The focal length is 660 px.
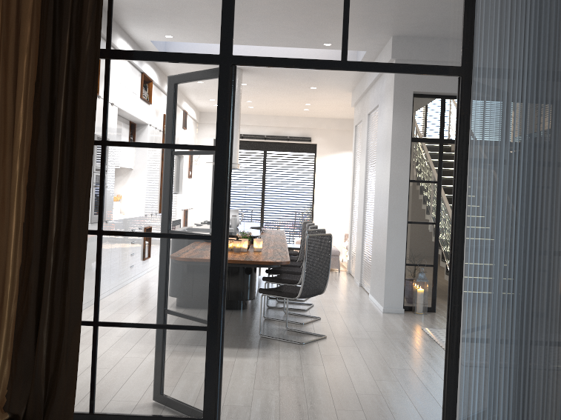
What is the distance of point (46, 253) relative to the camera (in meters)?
3.48

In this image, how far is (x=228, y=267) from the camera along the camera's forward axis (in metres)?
7.55

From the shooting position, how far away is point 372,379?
4990 mm

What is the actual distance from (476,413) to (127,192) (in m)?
2.28

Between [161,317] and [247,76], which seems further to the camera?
[247,76]

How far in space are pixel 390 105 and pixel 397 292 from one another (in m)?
2.29

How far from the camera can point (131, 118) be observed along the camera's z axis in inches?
148

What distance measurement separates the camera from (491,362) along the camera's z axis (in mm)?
3538

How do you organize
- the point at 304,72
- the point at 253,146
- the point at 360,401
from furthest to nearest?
the point at 253,146 > the point at 304,72 > the point at 360,401

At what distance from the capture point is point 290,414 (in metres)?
4.12

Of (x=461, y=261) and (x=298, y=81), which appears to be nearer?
(x=461, y=261)

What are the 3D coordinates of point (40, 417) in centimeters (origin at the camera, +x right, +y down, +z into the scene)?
(-123, 106, 340)

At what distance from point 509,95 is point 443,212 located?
6.50 m

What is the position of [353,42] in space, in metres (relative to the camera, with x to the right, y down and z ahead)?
(0.42, -0.96, 3.76)

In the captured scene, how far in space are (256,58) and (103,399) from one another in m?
2.14

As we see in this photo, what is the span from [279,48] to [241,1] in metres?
0.34

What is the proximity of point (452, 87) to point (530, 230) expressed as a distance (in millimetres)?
4724

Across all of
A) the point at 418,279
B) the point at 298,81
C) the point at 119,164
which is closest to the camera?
the point at 119,164

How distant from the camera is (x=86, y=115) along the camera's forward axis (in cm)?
340

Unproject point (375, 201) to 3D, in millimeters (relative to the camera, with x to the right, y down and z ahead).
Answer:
(1307, -113, 9038)

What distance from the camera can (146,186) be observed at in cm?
377

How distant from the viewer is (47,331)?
341 centimetres
